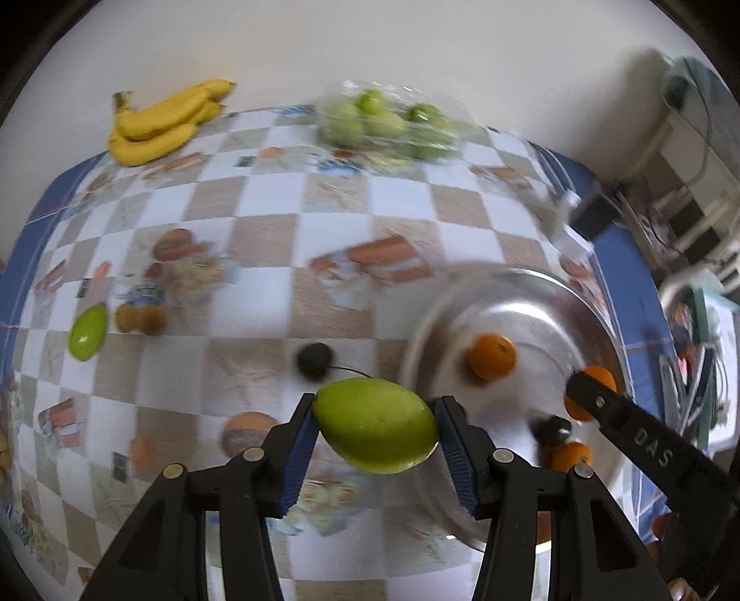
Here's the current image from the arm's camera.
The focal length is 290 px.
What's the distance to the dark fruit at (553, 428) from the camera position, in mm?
183 millimetres
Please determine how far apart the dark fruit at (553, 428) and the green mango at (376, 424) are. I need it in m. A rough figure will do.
0.17 metres
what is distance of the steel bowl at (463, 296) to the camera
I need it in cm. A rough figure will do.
21 centimetres
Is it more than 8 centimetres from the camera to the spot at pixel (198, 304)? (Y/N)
Y
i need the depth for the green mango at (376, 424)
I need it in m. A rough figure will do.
0.09 metres
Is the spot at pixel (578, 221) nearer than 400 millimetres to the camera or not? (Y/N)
Y
